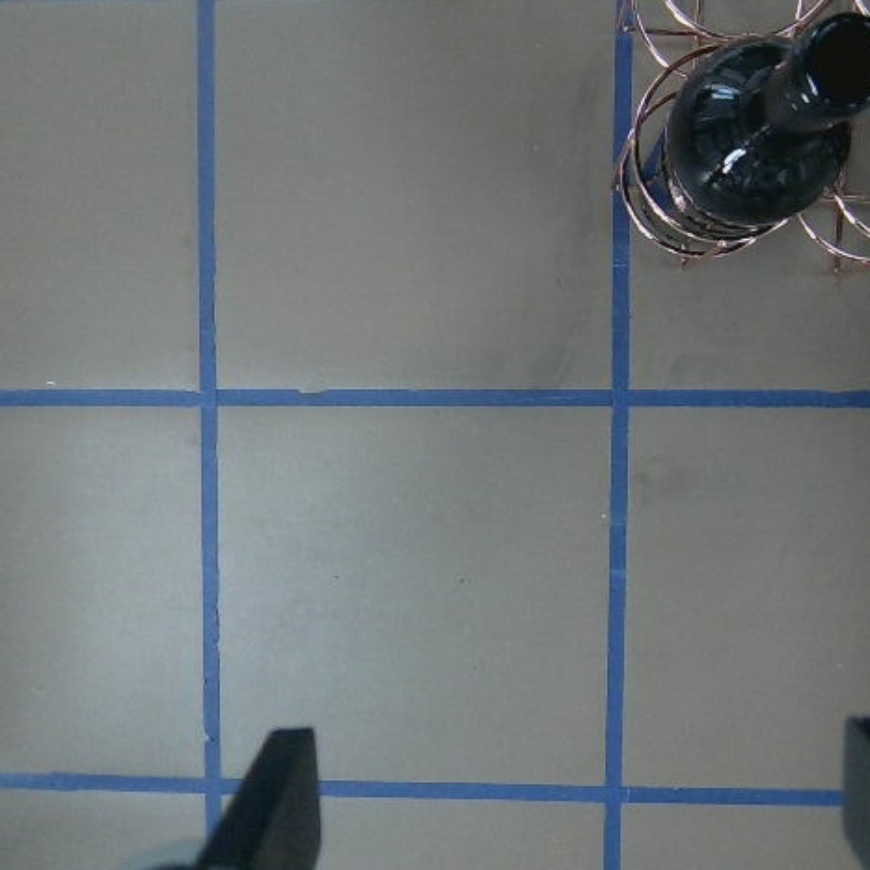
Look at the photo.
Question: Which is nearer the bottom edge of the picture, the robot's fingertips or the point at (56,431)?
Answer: The robot's fingertips.

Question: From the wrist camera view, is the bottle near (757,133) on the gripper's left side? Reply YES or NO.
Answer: NO.

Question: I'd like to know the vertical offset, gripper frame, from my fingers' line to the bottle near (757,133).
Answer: Up 0.148 m.

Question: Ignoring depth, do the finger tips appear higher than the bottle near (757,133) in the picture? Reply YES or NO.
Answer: NO.

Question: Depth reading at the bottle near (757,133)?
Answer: Roughly 0.309 m.

